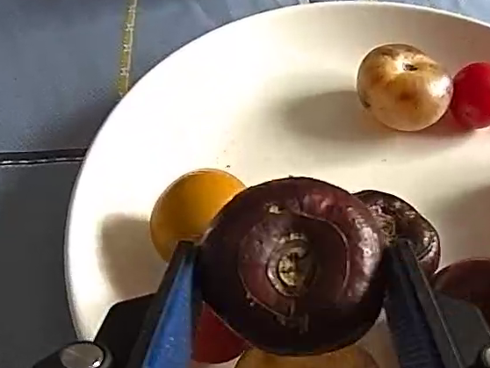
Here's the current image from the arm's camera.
Regardless of distance from the camera, which is larger, the small brown round fruit at (x=404, y=89) or the red tomato at (x=477, y=89)? Answer: the small brown round fruit
Would a person carrying the red tomato at (x=477, y=89) over to the white plate at (x=257, y=97) have to move it toward the right or the left side of the photo? Answer: left
which way does the white plate at (x=257, y=97) need to move to get to the small brown round fruit at (x=404, y=89)? left or right? Answer: right
